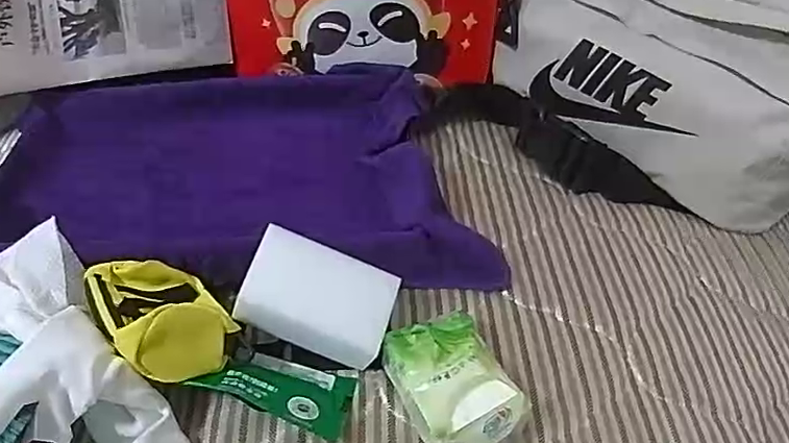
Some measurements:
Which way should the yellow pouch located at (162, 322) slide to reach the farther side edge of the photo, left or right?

Right.

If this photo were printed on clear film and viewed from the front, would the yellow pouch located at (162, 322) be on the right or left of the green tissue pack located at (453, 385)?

Left.

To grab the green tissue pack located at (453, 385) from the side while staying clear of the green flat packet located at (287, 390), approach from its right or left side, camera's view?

Right.

